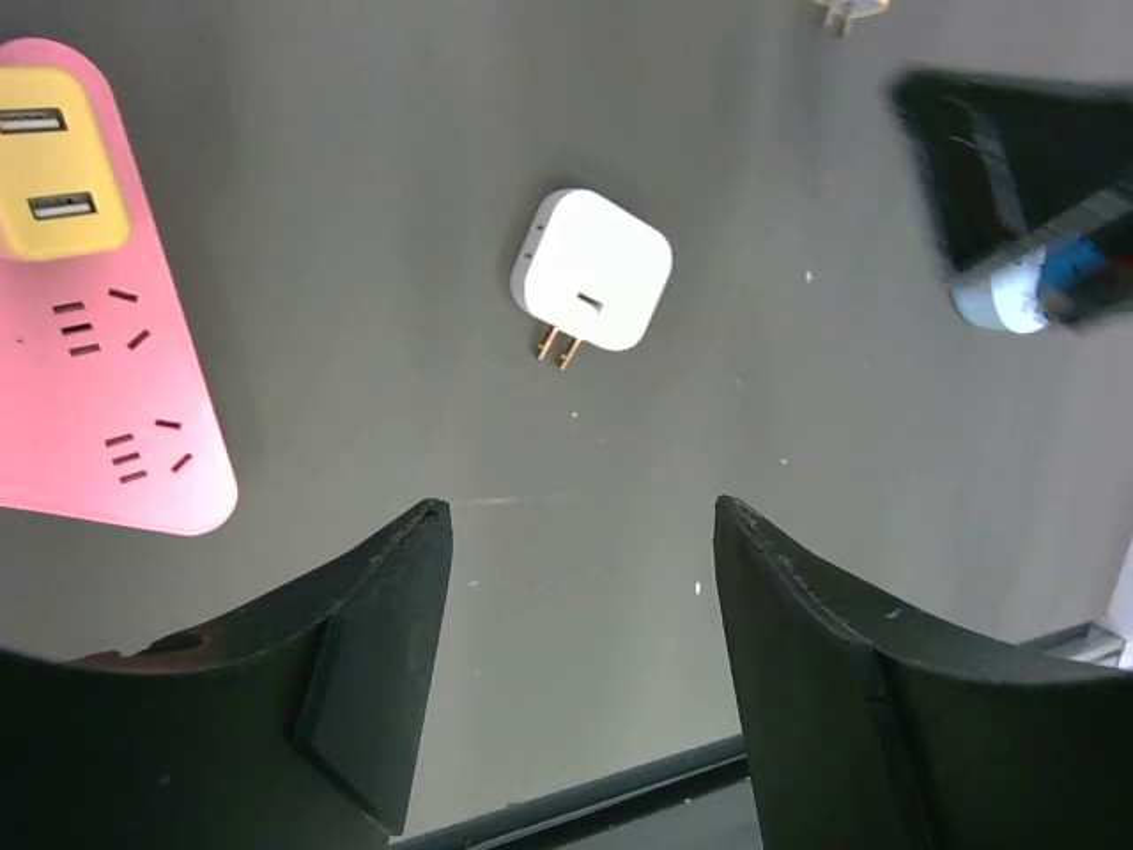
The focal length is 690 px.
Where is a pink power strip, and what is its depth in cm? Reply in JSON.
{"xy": [107, 356], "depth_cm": 20.3}
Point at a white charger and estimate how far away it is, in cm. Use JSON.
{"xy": [593, 271], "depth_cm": 29.6}
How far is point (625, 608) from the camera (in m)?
0.38
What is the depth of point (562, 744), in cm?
38.7
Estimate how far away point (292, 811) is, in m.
0.07
